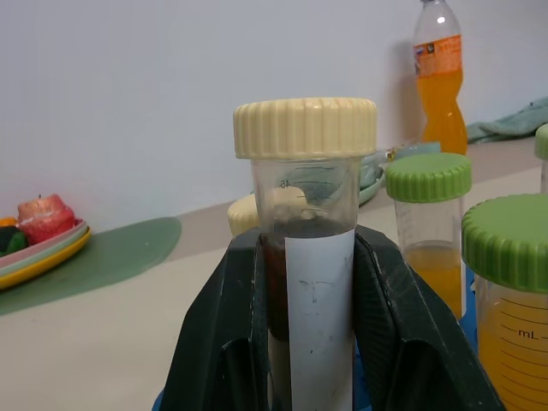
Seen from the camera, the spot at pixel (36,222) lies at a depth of 19 inches.
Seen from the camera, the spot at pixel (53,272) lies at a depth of 18 inches.
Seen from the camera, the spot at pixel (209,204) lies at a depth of 22 inches.
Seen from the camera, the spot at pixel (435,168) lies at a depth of 5 inches.
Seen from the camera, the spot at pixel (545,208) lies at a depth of 4 inches.
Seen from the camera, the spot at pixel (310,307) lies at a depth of 3 inches.
